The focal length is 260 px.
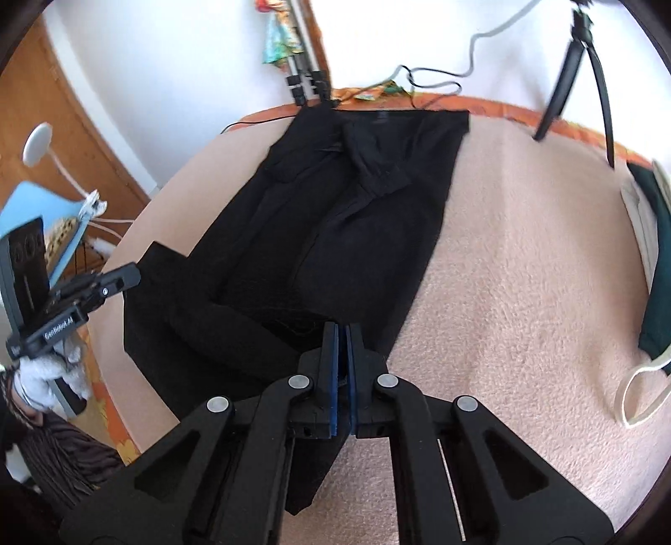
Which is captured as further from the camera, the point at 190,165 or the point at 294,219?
the point at 190,165

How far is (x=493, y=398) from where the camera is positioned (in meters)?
0.115

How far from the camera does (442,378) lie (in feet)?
0.435

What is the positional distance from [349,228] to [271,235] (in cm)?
7.5

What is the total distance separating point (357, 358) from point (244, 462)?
0.056 metres

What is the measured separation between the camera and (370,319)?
15.9 cm

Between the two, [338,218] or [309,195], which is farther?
[309,195]

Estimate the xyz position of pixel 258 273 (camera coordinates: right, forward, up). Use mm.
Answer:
(-66, 209, -6)

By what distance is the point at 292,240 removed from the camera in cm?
22.0

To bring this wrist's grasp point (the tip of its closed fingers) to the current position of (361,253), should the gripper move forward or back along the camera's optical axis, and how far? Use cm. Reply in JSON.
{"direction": "forward", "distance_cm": 6.0}

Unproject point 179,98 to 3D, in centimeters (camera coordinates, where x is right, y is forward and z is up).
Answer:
(-51.4, 59.2, 54.9)

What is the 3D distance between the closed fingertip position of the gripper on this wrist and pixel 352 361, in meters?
0.040

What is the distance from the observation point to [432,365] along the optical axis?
0.139 metres

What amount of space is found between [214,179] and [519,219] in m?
0.408

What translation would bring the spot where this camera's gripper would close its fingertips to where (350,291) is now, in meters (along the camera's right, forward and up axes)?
(0.008, 0.045, 0.019)

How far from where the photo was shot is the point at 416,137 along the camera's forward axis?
0.259 metres

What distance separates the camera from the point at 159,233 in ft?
1.071

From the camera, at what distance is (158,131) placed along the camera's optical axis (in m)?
0.807

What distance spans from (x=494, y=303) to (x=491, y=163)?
0.162 meters

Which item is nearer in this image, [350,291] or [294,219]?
[350,291]

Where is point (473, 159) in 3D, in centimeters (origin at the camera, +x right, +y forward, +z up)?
(14.4, 22.8, 11.2)

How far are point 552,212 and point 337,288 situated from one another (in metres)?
0.205

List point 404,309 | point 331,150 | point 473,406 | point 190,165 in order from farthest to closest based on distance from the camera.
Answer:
1. point 190,165
2. point 331,150
3. point 404,309
4. point 473,406

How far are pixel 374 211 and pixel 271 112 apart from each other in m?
0.444

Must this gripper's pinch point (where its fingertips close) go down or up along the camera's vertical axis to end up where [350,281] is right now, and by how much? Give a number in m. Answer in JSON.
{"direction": "up", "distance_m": 0.026}

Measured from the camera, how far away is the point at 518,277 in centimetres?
15.0

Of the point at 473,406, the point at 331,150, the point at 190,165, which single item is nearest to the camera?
the point at 473,406
